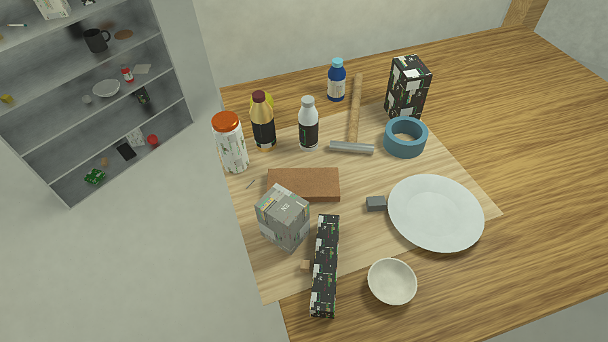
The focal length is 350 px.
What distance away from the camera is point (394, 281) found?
0.68 metres

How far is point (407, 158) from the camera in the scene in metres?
0.88

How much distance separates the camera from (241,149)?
0.81m

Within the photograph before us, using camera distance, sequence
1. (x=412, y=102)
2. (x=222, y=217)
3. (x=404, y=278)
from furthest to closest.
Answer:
(x=222, y=217), (x=412, y=102), (x=404, y=278)

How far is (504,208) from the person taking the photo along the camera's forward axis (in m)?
0.78

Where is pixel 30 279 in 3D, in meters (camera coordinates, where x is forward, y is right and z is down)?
(1.689, -1.304, 0.520)

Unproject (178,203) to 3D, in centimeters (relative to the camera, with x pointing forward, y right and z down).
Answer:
(195.0, -69.3, 17.8)

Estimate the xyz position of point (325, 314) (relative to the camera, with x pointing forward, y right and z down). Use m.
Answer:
(0.628, 0.038, 0.255)

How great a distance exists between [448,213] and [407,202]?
0.294 feet

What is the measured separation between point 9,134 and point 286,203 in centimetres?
174.3

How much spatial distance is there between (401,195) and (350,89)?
40.9 cm

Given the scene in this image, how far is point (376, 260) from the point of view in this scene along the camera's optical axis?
0.69 m

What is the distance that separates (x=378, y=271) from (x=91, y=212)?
1801mm

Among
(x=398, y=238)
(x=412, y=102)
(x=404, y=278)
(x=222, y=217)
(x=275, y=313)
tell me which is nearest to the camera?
(x=404, y=278)

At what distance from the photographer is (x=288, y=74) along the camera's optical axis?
1.12 meters

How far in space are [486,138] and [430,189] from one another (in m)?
0.25

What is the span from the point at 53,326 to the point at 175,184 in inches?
33.43

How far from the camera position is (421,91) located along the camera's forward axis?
2.847ft

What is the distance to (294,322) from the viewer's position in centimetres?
64.1

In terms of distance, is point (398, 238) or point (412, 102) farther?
point (412, 102)

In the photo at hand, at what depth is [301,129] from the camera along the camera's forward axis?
2.801ft

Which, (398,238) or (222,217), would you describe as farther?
(222,217)
